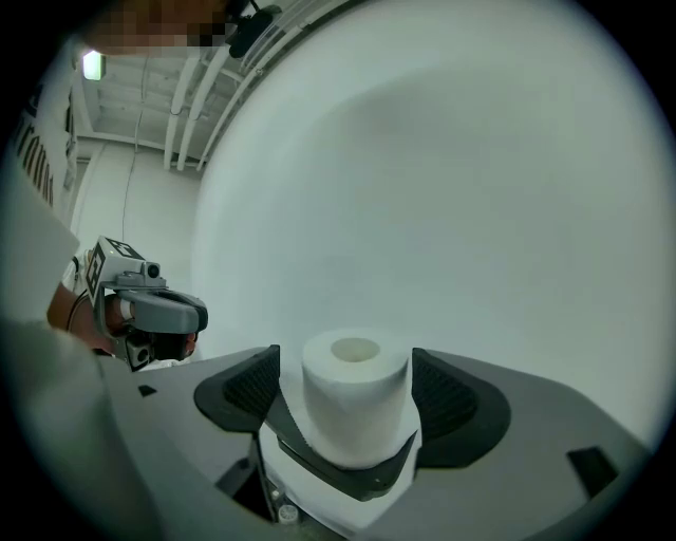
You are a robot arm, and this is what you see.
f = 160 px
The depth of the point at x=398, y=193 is 163 mm.
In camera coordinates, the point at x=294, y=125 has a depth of 295 mm.
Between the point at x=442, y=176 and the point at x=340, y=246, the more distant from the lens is the point at x=340, y=246.
